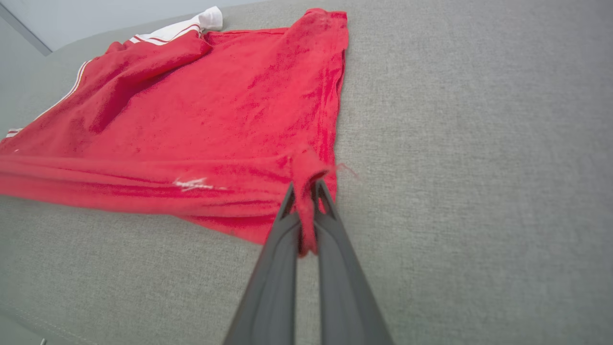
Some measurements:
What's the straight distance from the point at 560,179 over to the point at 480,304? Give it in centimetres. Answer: 10.0
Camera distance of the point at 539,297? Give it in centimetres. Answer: 11.9
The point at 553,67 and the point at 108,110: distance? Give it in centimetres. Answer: 43.9
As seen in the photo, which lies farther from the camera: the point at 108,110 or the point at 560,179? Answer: point at 108,110
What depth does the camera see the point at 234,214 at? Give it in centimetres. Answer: 16.5
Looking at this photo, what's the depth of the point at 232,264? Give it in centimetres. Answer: 15.9
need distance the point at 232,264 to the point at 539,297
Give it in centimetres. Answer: 18.2
